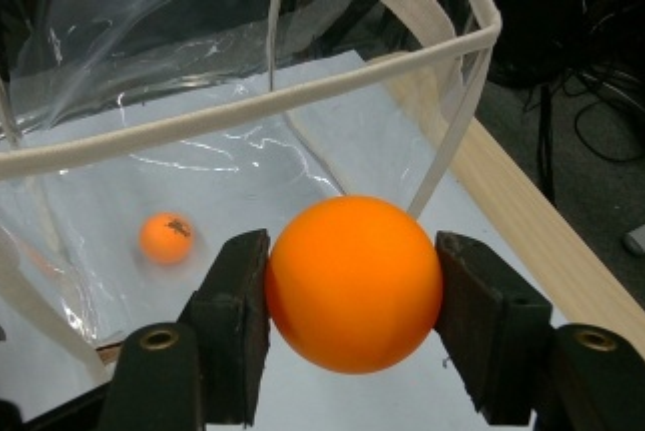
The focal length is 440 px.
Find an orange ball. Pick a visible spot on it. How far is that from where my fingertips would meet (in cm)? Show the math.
Where the fingertips would meet: pixel (350, 265), depth ≈ 11.2 cm
Orange ball: pixel (353, 265), depth ≈ 8.1 cm
Forward = object depth − fingertip depth = 8.1 − 11.2 = -3.1 cm
Right of the fingertips ≈ -0.2 cm
Down from the fingertips ≈ -0.2 cm
Straight-line distance = √(forward² + right² + down²) = √((-3.1)² + (-0.2)² + (-0.2)²) = 3.1 cm
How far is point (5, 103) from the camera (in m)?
0.307
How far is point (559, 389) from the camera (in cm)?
6.4
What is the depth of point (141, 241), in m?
0.322
